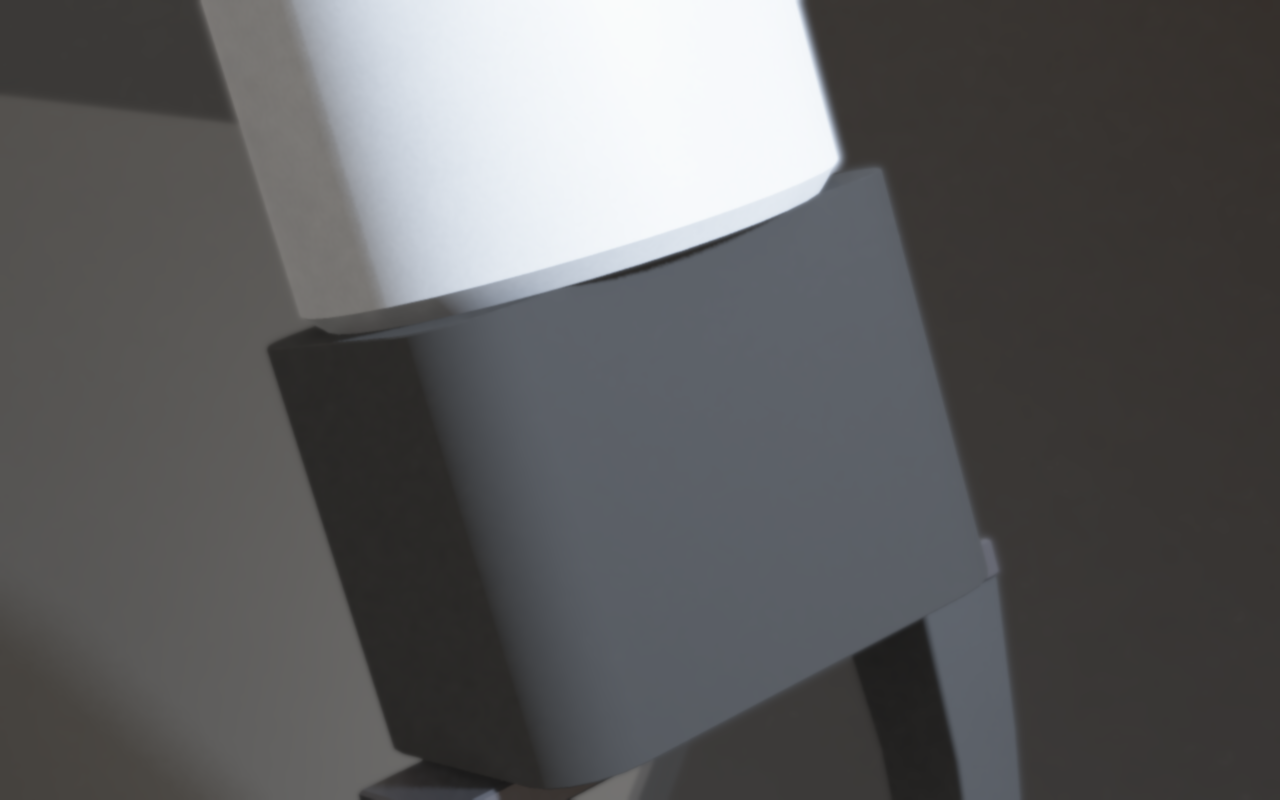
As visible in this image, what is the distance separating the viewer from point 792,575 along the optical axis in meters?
0.267

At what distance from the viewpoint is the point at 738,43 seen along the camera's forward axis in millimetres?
253

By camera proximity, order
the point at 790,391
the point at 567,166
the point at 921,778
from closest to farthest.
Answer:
the point at 567,166
the point at 790,391
the point at 921,778

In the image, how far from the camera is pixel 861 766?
1.801 meters

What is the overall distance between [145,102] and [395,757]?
8.156 ft

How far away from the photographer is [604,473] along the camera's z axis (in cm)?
25.1

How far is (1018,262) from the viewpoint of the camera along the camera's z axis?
248.7 centimetres

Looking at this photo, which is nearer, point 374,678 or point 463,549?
point 463,549

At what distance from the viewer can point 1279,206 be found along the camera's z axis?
8.485 ft

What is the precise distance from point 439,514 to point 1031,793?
5.222 feet

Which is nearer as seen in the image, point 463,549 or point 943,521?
point 463,549

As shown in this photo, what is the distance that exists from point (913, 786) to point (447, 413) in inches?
4.37

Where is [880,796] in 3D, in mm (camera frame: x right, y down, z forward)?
(203, 334, 1772)

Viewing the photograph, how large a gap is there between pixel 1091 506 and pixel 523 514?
6.261 ft

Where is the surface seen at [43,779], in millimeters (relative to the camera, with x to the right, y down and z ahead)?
(-147, 94, 518)

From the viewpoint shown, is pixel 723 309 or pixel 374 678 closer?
pixel 723 309

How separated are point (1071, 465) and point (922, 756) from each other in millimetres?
1882

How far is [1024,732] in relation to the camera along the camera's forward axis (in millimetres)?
1832

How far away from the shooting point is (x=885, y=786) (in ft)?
5.844

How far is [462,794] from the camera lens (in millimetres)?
262

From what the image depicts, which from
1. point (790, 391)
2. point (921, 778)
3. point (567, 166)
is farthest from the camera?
point (921, 778)

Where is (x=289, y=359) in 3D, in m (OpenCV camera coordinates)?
(-0.045, -0.005, 0.272)
